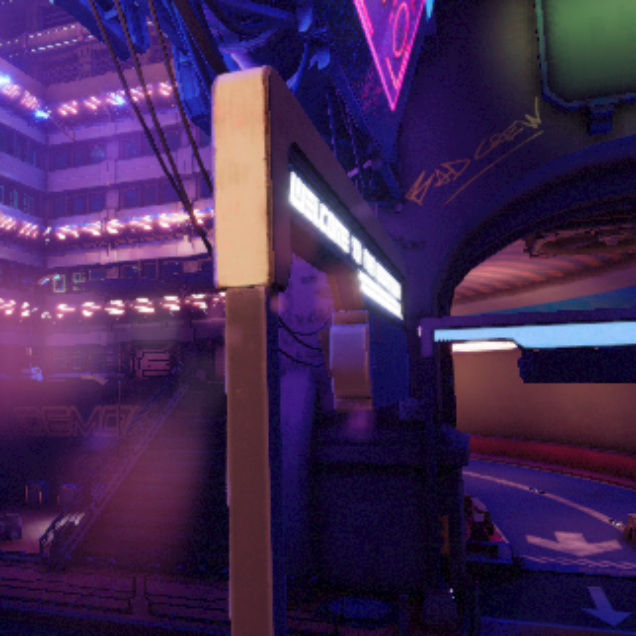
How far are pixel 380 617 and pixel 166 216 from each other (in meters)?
24.9

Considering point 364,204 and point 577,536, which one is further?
point 577,536

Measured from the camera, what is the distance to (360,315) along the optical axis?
193 inches

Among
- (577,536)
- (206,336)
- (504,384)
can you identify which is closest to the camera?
(577,536)

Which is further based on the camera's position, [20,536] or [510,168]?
[20,536]

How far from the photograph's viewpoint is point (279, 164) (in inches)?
111

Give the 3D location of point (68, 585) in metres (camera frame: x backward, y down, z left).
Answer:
(-17.79, 7.76, 7.31)

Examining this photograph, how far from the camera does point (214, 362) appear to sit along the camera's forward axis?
112 feet

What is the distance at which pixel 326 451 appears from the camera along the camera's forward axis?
17830 mm

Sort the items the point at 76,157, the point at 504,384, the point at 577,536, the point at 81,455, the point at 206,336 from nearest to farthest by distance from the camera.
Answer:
the point at 577,536 < the point at 81,455 < the point at 206,336 < the point at 76,157 < the point at 504,384

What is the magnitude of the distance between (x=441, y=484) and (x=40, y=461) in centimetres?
2193

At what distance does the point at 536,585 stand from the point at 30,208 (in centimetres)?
3282

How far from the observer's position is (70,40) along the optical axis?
46205 mm

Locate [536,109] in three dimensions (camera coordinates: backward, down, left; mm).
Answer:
(-17963, -5723, -5854)

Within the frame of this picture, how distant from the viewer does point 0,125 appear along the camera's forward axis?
33793 mm

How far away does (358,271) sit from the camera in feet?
15.7

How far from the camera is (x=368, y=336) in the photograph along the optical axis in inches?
189

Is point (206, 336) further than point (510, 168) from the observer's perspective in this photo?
Yes

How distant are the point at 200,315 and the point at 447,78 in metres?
20.0

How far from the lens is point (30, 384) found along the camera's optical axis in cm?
3108

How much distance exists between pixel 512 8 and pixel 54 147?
29.1m

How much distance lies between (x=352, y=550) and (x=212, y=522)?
17.2 ft

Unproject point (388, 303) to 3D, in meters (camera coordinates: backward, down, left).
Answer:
(-6.44, -0.15, -0.67)
